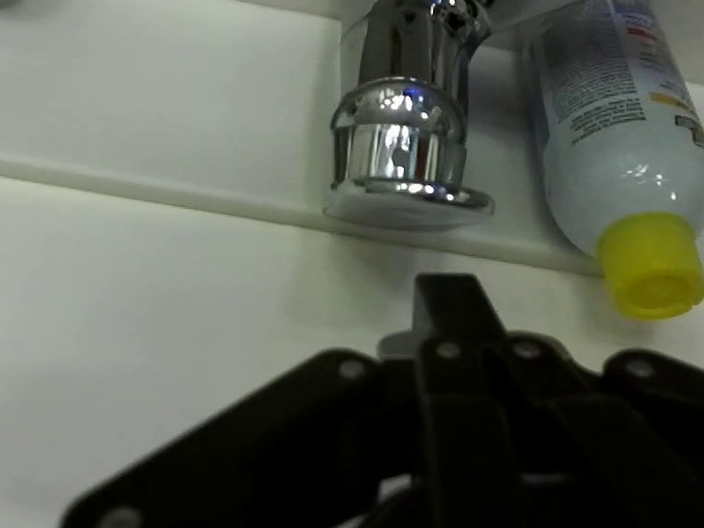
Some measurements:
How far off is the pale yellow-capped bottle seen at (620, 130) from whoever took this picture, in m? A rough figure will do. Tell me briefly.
The z-distance from the camera to the pale yellow-capped bottle seen at (620, 130) is 0.27 m.
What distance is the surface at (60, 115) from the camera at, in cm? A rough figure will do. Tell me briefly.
From where the picture was taken, the surface at (60, 115) is about 31 cm away.
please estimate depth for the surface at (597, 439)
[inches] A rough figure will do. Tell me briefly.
The distance from the camera to the surface at (597, 439) is 4 in.
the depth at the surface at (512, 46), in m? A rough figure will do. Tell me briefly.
In camera coordinates, the surface at (512, 46) has a depth of 0.39 m.
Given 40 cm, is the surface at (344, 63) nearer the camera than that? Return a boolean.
true
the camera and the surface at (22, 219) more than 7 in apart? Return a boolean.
true
